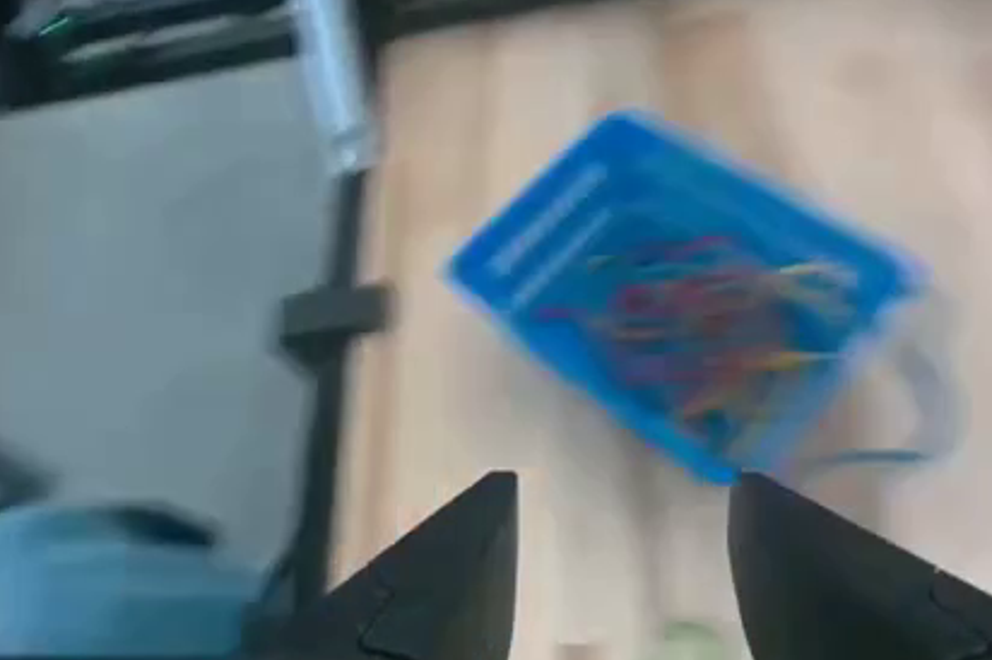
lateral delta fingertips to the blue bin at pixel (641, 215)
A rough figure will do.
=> 3 cm to the right.
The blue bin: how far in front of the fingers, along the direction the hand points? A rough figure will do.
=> 29 cm.
